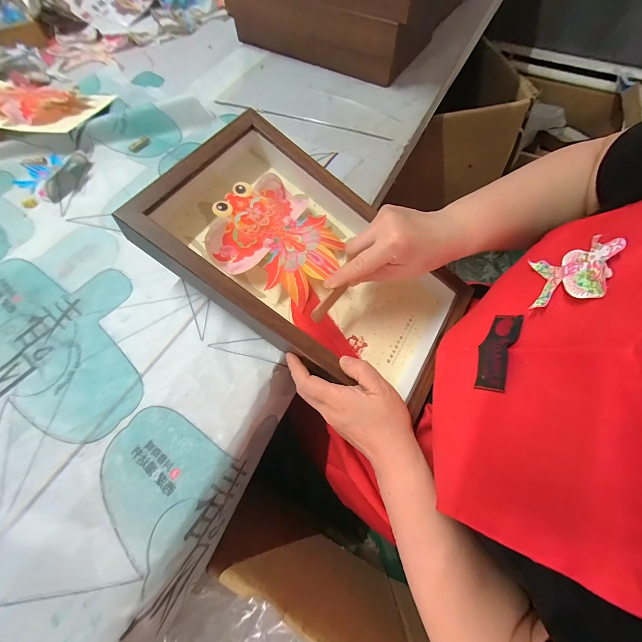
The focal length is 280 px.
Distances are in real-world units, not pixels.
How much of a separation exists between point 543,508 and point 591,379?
78mm

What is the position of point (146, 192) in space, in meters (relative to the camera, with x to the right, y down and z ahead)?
(-0.165, -0.121, 0.267)

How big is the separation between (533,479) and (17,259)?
586 millimetres

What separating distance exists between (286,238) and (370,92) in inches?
15.19

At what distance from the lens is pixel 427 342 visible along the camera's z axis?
362mm

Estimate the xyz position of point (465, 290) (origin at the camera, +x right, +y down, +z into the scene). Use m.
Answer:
(0.180, -0.038, 0.352)

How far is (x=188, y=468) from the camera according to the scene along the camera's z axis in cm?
26.8

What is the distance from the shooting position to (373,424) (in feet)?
0.812

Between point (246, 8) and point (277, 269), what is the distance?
1.986 feet

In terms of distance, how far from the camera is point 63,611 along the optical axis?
0.735 ft

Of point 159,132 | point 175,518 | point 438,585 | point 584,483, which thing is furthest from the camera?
point 159,132

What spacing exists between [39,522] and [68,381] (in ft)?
0.421

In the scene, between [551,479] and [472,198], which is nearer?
[551,479]

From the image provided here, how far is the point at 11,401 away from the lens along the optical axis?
0.294 meters

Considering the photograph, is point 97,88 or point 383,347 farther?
point 97,88

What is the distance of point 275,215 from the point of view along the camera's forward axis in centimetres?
32.2

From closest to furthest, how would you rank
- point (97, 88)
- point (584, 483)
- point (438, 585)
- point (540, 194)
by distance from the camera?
point (584, 483)
point (438, 585)
point (540, 194)
point (97, 88)

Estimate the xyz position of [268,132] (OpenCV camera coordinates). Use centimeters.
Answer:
(-6.1, -21.9, 32.7)

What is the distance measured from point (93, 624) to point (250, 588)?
0.135 meters

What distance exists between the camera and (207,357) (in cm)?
30.8

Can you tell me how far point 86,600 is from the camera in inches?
8.96

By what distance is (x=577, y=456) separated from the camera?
157mm

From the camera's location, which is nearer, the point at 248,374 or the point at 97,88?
the point at 248,374
